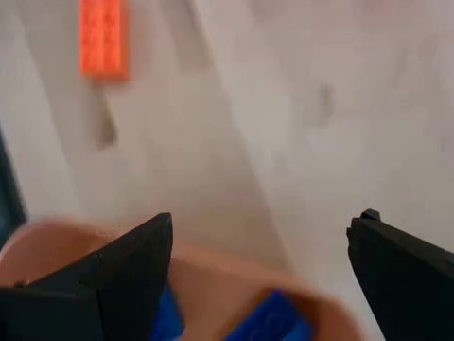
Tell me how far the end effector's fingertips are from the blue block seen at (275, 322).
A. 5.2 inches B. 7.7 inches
A. 5.2 inches
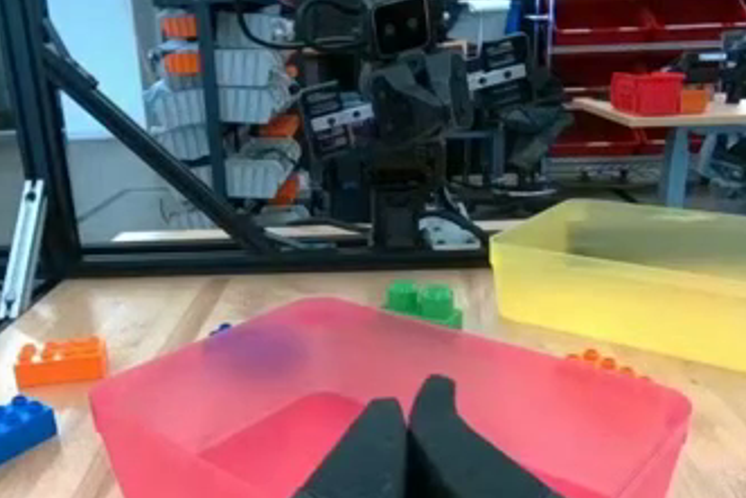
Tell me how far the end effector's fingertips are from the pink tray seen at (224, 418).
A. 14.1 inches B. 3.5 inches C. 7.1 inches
A. 14.1 inches
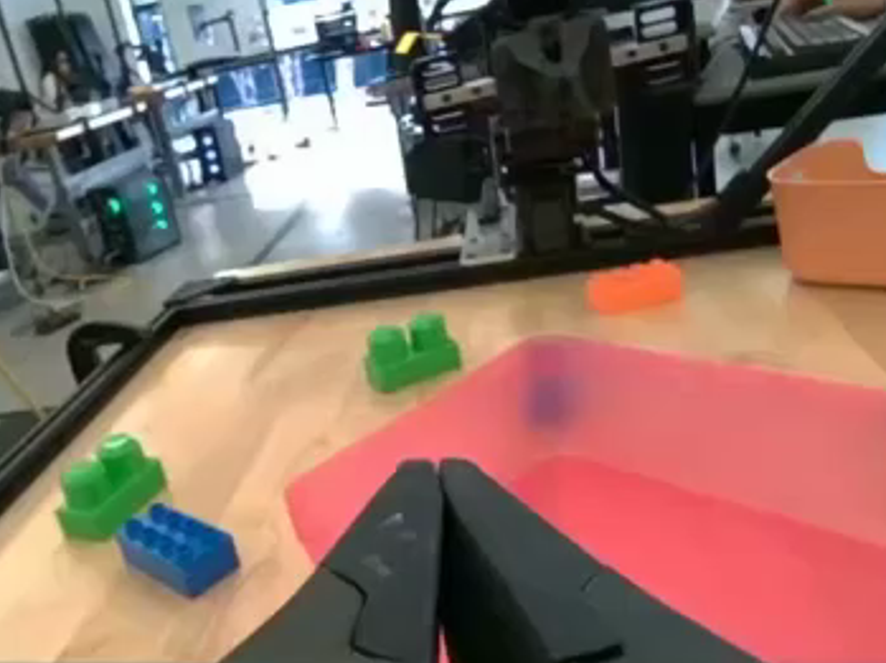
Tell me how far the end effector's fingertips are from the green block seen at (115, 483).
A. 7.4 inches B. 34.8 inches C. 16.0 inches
C. 16.0 inches
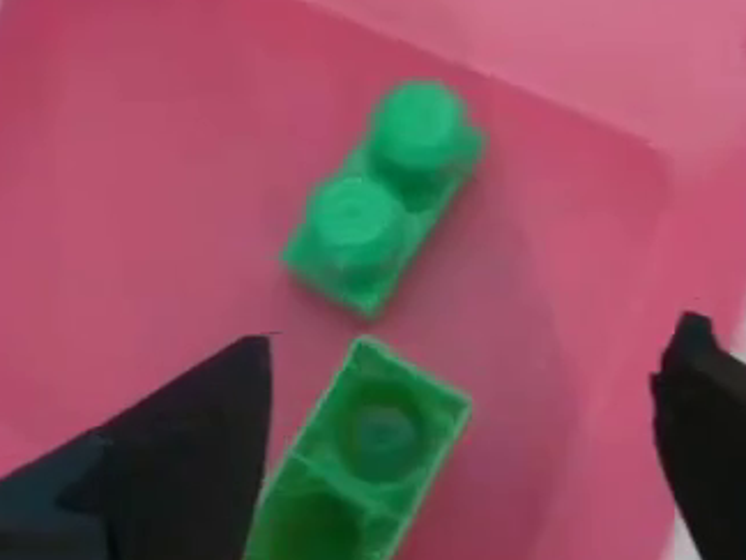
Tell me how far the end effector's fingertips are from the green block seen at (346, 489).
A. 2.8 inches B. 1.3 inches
A. 2.8 inches
